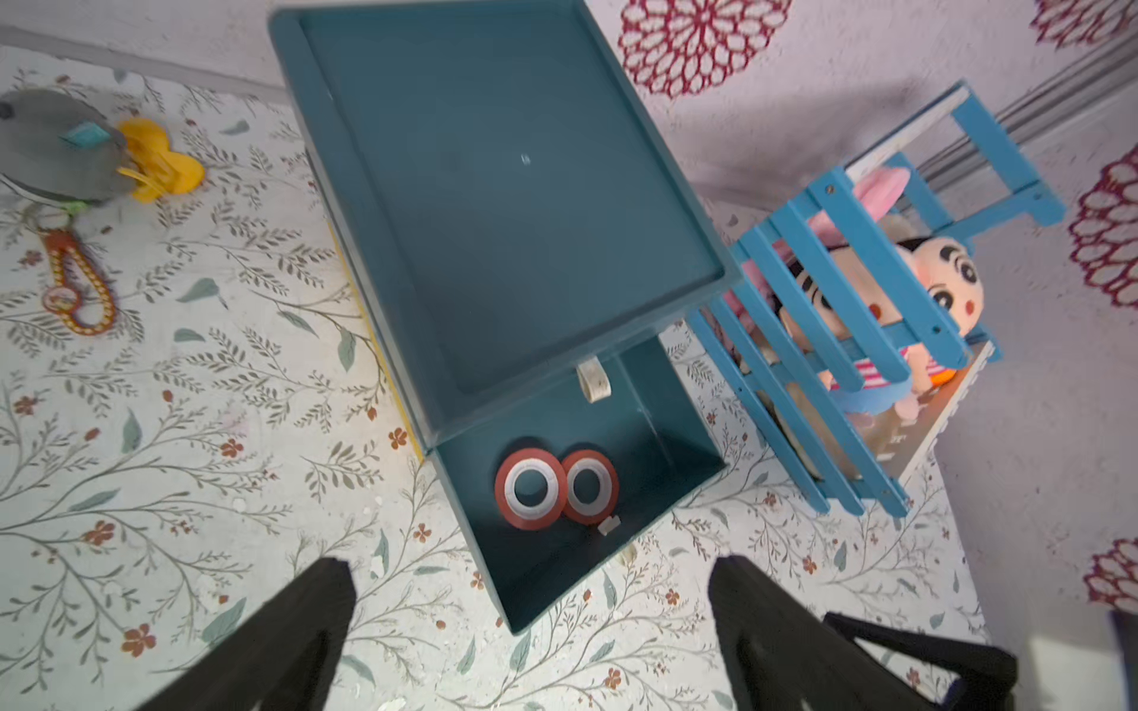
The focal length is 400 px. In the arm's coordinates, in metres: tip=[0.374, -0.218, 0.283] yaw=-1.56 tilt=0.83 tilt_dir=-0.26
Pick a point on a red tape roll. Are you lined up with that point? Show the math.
Red tape roll: pixel (527, 460)
Spot straight below the gripper: (449, 518)
Error right in the picture ≈ 0.057 m
Error up in the picture ≈ 0.044 m
Picture right, in the arm's axes = (cos(yaw), sin(yaw)) = (cos(-1.56), sin(-1.56)) = (0.011, -1.000)
Picture up, in the arm's axes = (-sin(yaw), cos(yaw)) = (1.000, 0.011)
Move = error right × picture right + error up × picture up = 0.057 × (0.011, -1.000) + 0.044 × (1.000, 0.011) = (0.045, -0.057) m
Goal = tip + move = (0.374, -0.218) + (0.045, -0.057) = (0.419, -0.275) m
Distance to move = √(0.045² + (-0.057)²) = 0.073 m
Lined up (within 0.02 m)? 0.073 ≥ 0.02, so no
